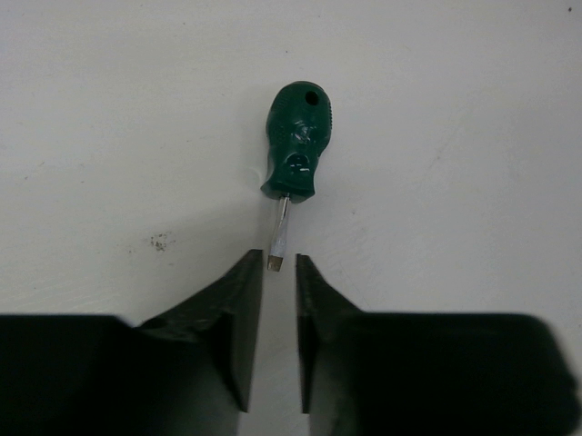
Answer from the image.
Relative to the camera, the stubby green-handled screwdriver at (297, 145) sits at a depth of 16.7 centimetres.
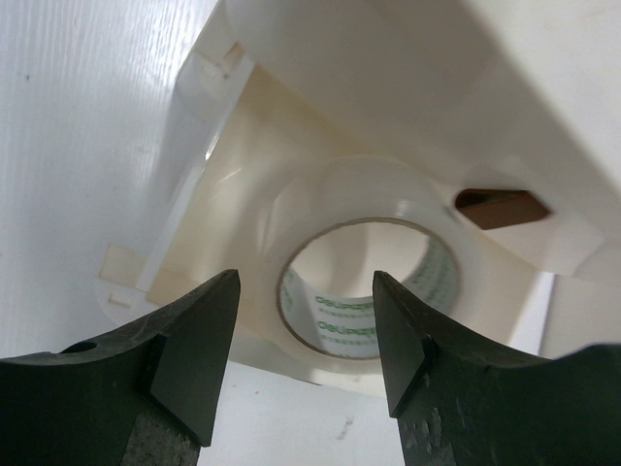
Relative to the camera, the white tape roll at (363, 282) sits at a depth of 36.9 centimetres.
